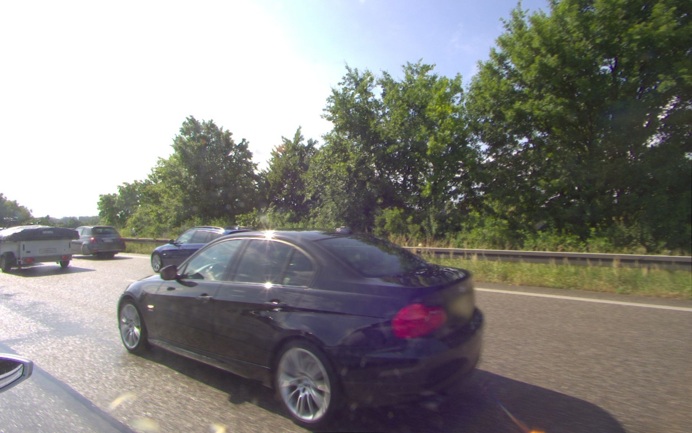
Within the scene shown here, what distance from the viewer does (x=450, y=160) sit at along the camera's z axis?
1487cm

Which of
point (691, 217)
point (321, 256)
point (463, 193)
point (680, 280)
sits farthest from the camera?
point (463, 193)

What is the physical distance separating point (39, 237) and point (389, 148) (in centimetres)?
1336

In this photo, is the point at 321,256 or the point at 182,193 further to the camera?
the point at 182,193

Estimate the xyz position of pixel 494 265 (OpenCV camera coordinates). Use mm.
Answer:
(4145, 1149, 9897)

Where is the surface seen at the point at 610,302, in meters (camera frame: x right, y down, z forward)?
(5.04, 1.46, 6.75)

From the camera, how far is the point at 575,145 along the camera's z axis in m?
12.4

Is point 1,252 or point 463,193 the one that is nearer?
point 1,252

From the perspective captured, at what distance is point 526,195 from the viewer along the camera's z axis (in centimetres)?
1285

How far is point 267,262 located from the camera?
9.91ft

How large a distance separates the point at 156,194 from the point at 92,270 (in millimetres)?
18609

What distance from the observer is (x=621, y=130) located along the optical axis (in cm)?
1142

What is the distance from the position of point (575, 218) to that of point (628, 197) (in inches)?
72.7

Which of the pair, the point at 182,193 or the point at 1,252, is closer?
the point at 1,252

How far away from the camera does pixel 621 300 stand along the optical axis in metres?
7.05

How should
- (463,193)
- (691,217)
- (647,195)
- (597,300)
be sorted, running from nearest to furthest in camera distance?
(597,300), (691,217), (647,195), (463,193)

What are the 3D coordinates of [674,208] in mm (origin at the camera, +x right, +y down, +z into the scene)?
(9879, -421, 10643)

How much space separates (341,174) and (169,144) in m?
15.4

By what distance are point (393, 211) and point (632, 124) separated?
824cm

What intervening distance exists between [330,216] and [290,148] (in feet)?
31.6

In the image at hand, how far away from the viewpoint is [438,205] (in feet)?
47.9

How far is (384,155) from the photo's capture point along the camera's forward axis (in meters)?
16.1

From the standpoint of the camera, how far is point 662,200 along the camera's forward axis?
1062 centimetres
